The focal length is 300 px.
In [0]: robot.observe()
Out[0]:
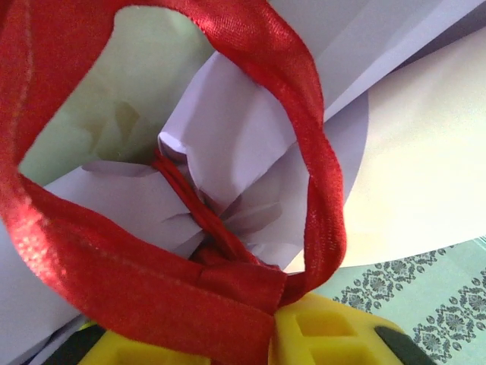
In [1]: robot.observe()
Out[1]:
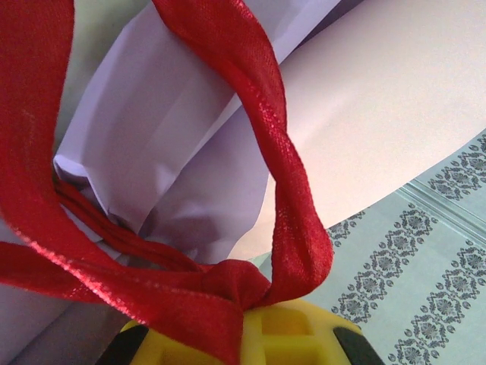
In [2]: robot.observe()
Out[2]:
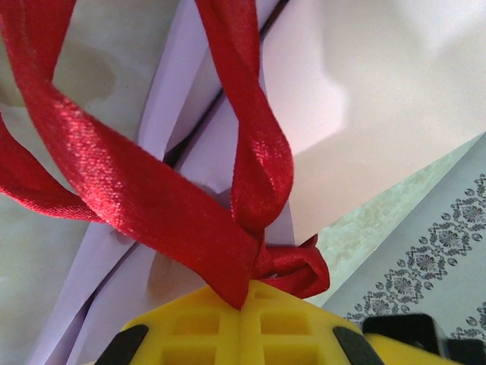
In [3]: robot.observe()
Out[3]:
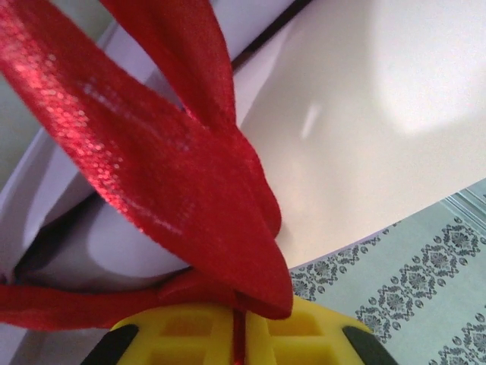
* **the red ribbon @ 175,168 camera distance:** 0.049 m.
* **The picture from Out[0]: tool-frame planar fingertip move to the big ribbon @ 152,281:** Left by 0.018 m, up by 0.028 m.
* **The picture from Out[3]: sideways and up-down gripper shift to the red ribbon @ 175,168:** Left by 0.011 m, up by 0.053 m.
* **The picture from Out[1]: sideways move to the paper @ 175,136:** Left by 0.019 m.
